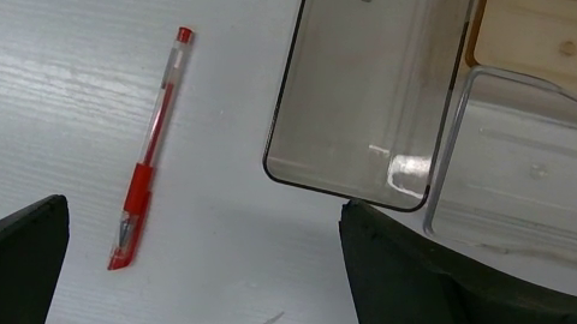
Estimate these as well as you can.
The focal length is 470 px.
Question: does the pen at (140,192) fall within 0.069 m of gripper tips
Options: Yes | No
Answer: No

